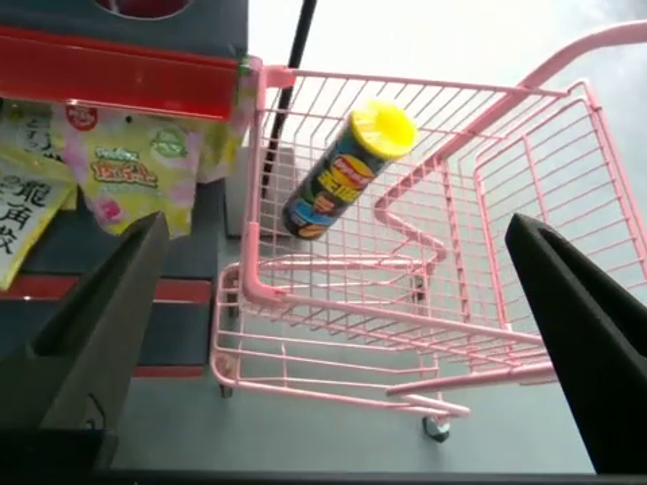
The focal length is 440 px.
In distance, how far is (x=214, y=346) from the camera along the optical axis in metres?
0.96

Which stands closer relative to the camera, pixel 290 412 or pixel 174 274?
pixel 174 274

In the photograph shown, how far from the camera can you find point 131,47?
249mm

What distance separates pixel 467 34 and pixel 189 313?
1.70 meters

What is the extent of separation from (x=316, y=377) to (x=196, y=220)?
2.000 feet

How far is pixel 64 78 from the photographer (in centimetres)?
25.3

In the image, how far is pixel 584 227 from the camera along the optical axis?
1.58 m

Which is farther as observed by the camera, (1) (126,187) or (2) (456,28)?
(2) (456,28)

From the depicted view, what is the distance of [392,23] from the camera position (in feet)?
6.04

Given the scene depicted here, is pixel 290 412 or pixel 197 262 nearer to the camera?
pixel 197 262

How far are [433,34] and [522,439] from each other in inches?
61.29

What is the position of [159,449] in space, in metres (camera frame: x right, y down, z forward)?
(-0.362, 0.456, 0.956)

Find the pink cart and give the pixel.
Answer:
[506, 162]

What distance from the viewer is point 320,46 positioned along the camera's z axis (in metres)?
1.69

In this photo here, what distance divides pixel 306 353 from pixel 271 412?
0.17m

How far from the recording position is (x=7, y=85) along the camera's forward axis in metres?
0.25

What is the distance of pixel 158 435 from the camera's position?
0.96m

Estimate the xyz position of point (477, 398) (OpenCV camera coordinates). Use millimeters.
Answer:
(417, 425, 1229)
